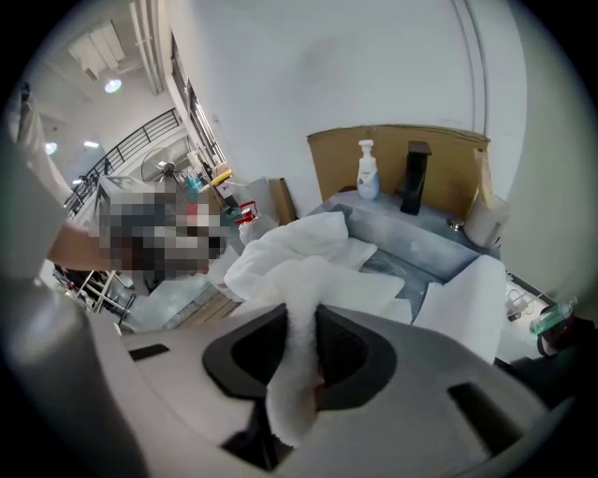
The camera's distance to the surface at (407, 124) comes out to 0.249 metres.
Looking through the camera, the surface at (304, 164) is about 0.681 metres away.
Of the surface at (305, 224) and the surface at (305, 317), the one with the larger depth is the surface at (305, 224).
The estimated depth of the surface at (357, 144) from the camera is 0.392 metres.
The surface at (240, 133) is at a depth of 0.974 metres.
